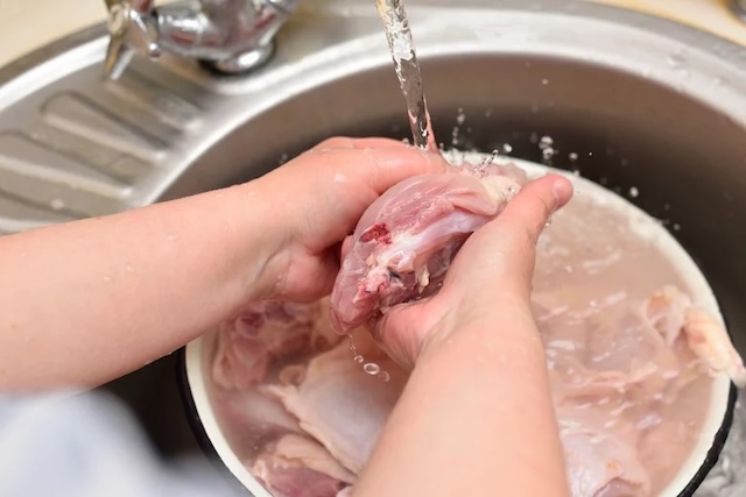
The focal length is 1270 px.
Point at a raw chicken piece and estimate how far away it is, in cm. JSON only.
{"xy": [415, 239], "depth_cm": 64.3}
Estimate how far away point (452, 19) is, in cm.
84.1
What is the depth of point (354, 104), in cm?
84.6
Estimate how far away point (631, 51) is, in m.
0.80
